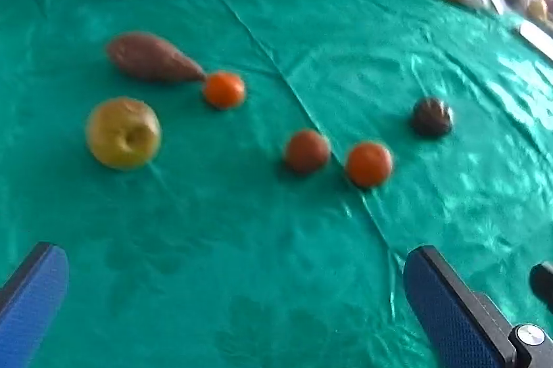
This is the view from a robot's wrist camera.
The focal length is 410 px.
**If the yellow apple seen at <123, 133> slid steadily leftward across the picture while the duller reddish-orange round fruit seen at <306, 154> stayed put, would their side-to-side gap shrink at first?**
No

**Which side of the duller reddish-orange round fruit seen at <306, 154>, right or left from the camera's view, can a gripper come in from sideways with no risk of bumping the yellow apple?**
Right

